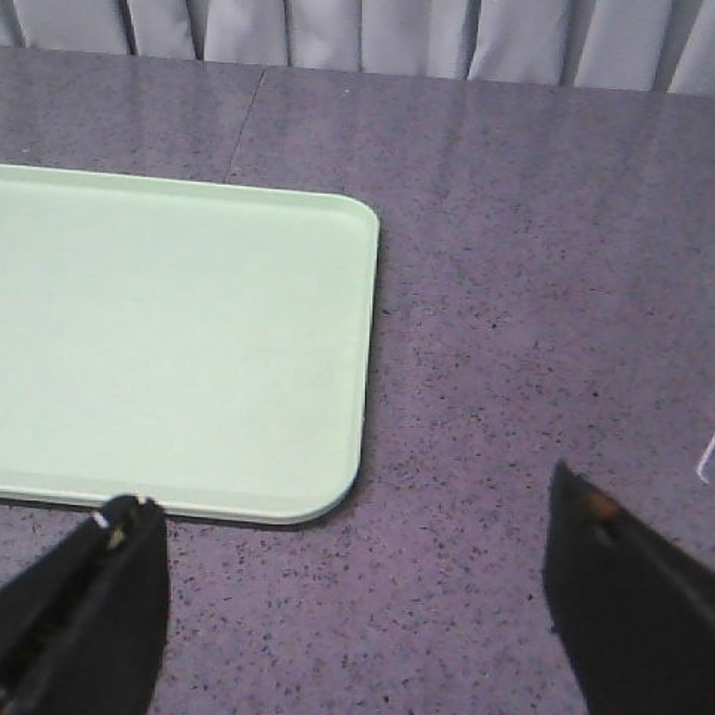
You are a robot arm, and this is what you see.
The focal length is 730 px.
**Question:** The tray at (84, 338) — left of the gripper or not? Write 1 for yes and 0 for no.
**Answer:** 1

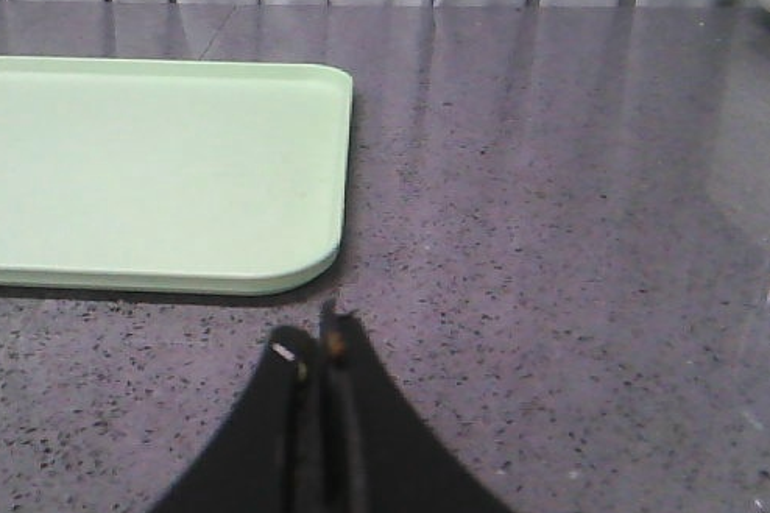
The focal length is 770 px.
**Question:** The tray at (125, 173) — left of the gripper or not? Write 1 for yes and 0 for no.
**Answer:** 1

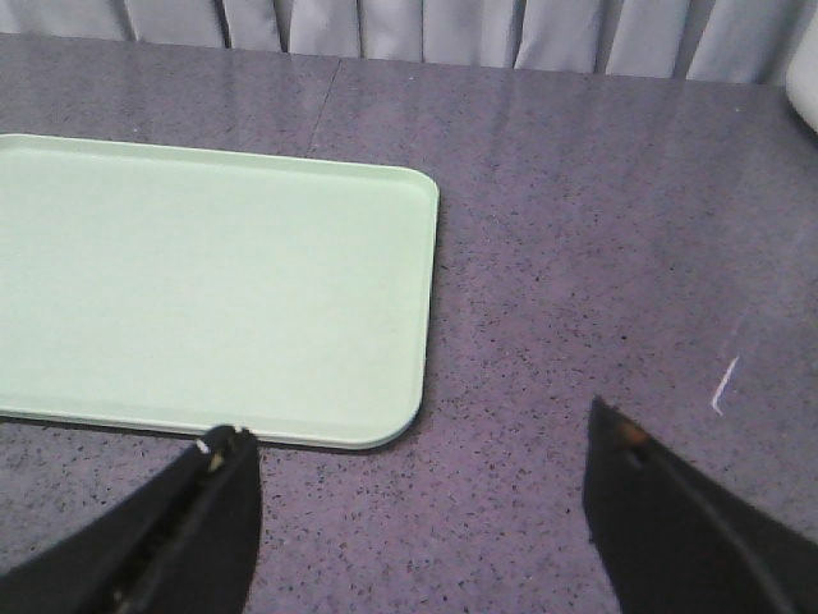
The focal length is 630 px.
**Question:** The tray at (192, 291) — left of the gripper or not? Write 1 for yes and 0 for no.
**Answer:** 1

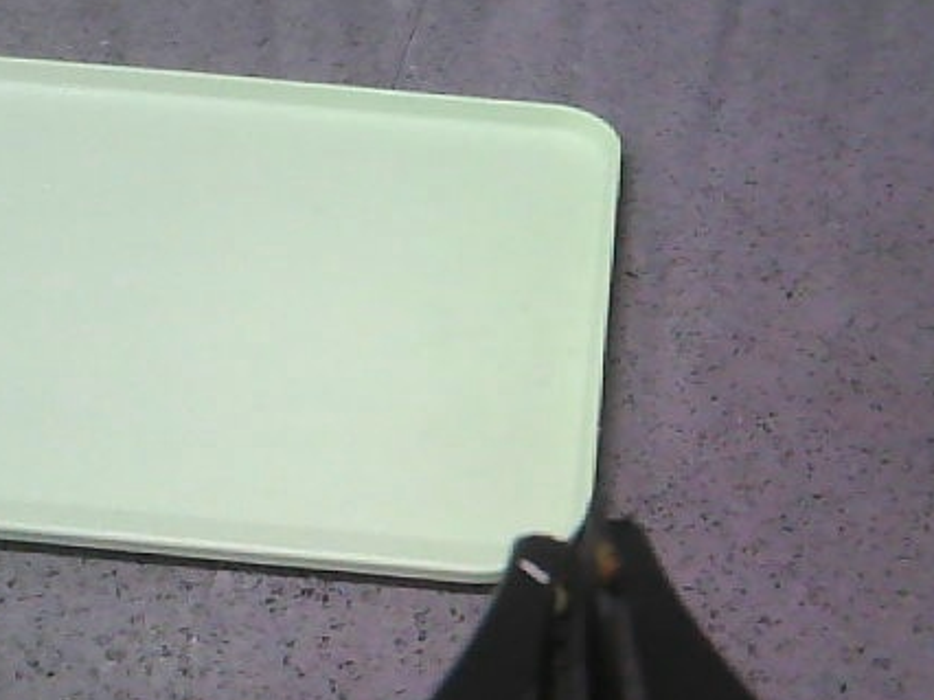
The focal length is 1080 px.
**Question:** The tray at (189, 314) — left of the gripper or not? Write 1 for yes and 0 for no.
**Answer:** 1

